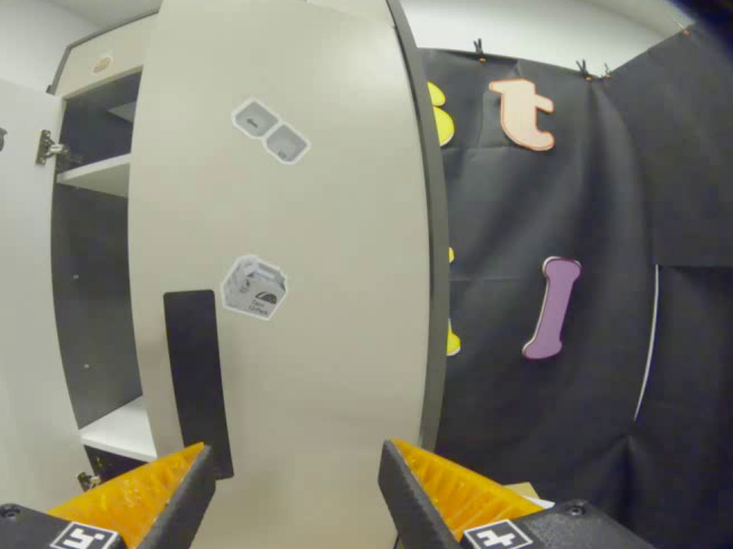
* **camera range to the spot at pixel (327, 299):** 12 in
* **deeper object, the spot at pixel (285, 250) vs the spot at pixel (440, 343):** the spot at pixel (440, 343)
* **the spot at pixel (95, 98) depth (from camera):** 14 in
